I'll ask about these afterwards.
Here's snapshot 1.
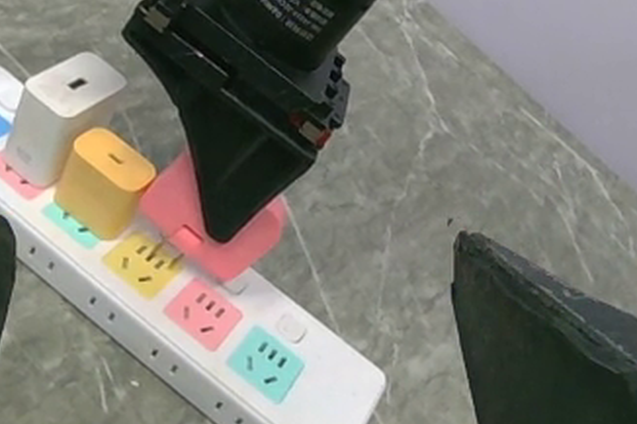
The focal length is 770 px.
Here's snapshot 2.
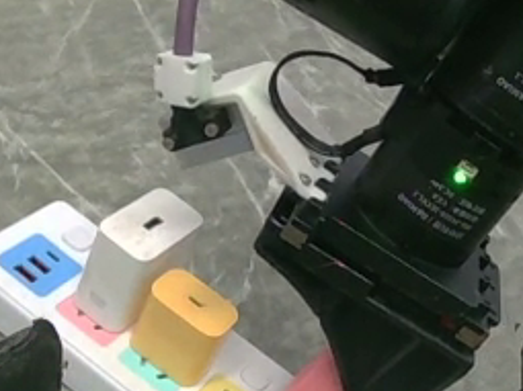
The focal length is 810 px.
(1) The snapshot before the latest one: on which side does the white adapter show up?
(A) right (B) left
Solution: (B) left
